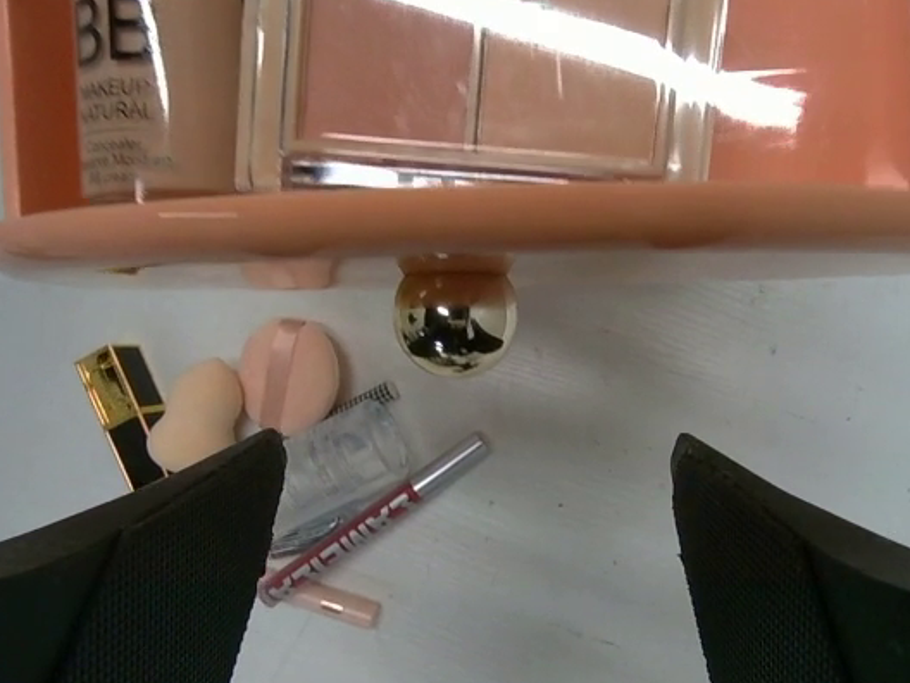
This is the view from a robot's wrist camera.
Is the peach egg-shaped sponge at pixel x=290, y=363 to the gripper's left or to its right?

left

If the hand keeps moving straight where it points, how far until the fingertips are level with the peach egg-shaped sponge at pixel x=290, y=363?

127 millimeters

